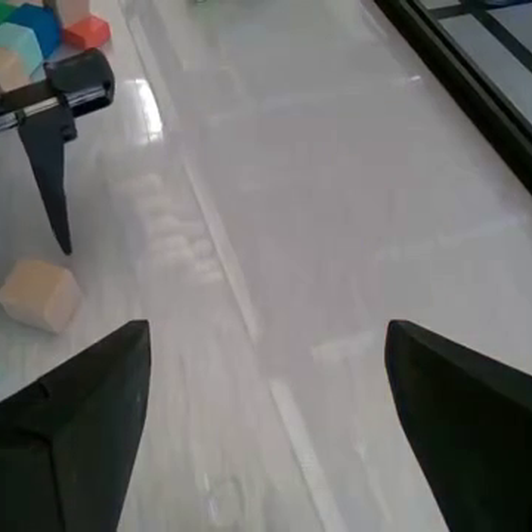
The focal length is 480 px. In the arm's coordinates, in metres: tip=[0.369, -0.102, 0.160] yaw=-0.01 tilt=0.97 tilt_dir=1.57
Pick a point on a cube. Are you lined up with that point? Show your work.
Cube: at (37, 293)
Going straight down, the gripper lands at: (239, 486)
Offset right in the image ≈ -0.112 m
Offset up in the image ≈ 0.090 m
Image right, in the arm's axes = (cos(yaw), sin(yaw)) = (cos(-0.01), sin(-0.01)) = (1.000, -0.010)
Image up, in the arm's axes = (-sin(yaw), cos(yaw)) = (0.010, 1.000)
Move = offset right × image right + offset up × image up = -0.112 × (1.000, -0.010) + 0.090 × (0.010, 1.000) = (-0.111, 0.091) m
Goal = tip + move = (0.369, -0.102) + (-0.111, 0.091) = (0.258, -0.011) m
Distance to move = √((-0.111)² + 0.091²) = 0.144 m
Lined up (within 0.02 m)? 0.144 ≥ 0.02, so no
